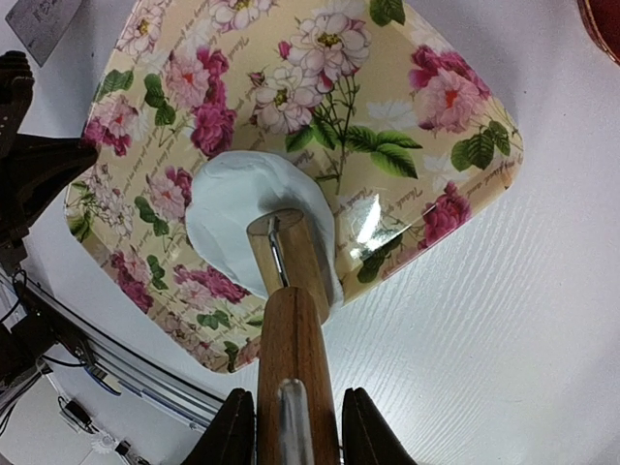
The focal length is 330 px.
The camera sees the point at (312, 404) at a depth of 8.1 cm.
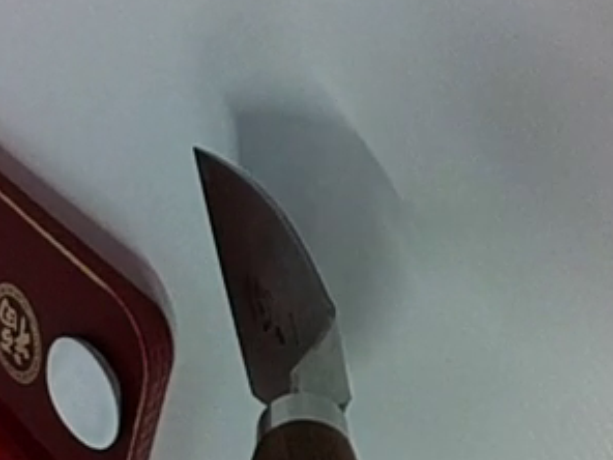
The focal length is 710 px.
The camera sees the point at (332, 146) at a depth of 22.5 cm.
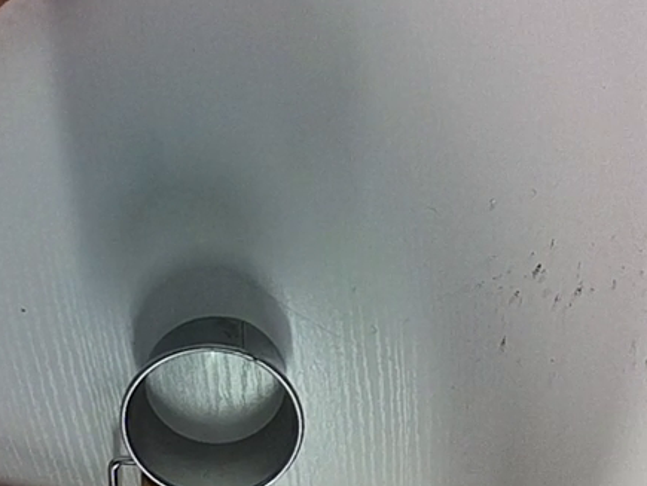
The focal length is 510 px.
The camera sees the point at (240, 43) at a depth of 16.7 cm.
